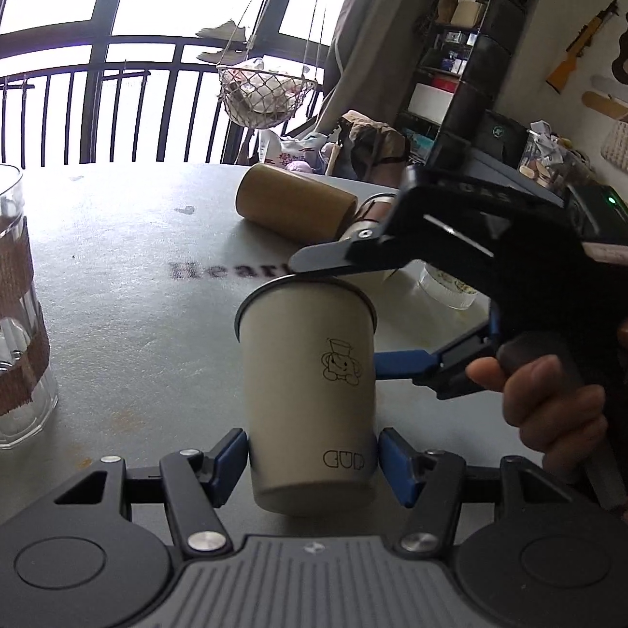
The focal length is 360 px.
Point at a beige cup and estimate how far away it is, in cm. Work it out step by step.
Location: (304, 332)
Opposite edges: (305, 277), (306, 515)
Size in pixels = sqrt((306 - 305)**2 + (515 - 277)**2) = 238 px
Actual size ~ 10.0 cm
Distance from the camera = focal length * actual size / size in pixels = 360 * 10.0 / 238 = 15.1 cm
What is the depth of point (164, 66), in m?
1.241
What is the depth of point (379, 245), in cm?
14.3
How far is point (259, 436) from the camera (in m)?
0.134
